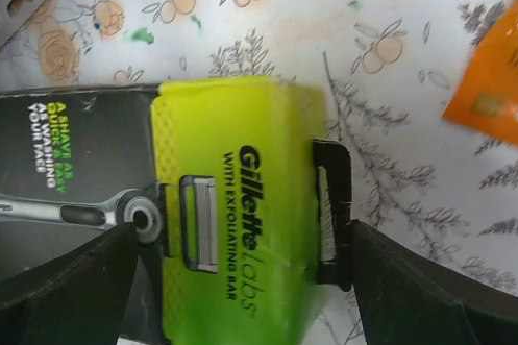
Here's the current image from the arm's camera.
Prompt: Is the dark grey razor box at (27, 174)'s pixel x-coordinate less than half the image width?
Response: yes

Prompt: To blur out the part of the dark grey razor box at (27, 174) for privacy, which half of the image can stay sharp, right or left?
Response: right

